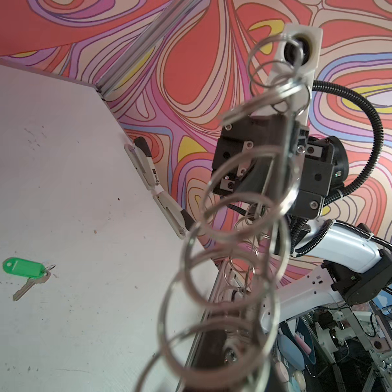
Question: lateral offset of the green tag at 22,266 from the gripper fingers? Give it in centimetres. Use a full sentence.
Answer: The lateral shift required before the jaws line up with the green tag at 22,266 is 30.1 centimetres to the left.

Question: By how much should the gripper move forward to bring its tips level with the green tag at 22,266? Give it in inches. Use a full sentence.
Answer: The axial distance from the jaws to the green tag at 22,266 is 7.0 inches.

